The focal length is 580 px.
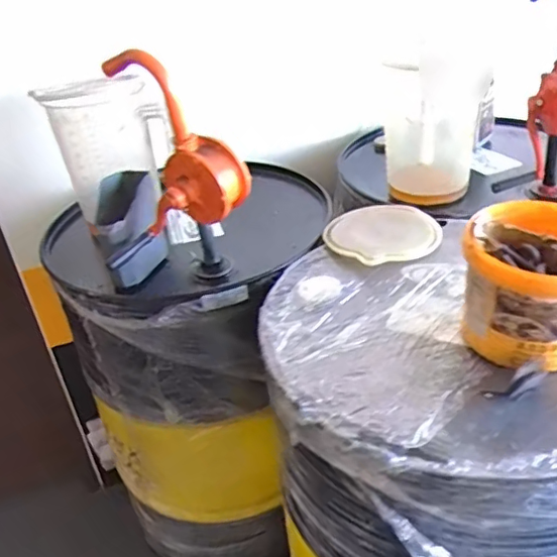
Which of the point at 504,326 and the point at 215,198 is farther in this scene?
the point at 215,198

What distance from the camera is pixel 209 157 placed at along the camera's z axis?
797mm

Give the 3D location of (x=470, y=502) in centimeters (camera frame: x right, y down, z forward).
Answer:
(20.2, 23.5, 60.6)

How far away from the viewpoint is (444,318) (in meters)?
0.811

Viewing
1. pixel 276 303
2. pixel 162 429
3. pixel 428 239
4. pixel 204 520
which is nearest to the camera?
pixel 276 303

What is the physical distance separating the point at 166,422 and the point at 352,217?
492 millimetres

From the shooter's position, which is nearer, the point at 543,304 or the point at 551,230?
the point at 543,304

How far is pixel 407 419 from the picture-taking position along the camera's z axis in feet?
2.173

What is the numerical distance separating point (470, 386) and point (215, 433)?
526 mm

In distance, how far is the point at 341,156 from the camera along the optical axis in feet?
4.368

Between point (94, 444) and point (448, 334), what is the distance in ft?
3.900

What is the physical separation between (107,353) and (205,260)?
235mm

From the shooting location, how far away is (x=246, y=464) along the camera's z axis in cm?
111.6

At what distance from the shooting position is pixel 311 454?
27.72 inches

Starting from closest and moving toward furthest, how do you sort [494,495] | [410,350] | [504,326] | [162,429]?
[494,495]
[504,326]
[410,350]
[162,429]

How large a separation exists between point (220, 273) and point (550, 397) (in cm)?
51.4

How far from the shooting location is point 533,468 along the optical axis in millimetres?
595

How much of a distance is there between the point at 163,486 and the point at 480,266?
2.683 feet

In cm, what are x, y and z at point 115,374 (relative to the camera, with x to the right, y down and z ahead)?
(-28.4, 16.8, 100.5)

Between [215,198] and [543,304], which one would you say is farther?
[215,198]

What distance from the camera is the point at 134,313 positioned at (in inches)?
36.24

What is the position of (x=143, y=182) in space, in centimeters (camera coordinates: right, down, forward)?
(-21.5, -15.4, 92.1)

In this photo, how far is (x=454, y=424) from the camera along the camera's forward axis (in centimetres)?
65.4
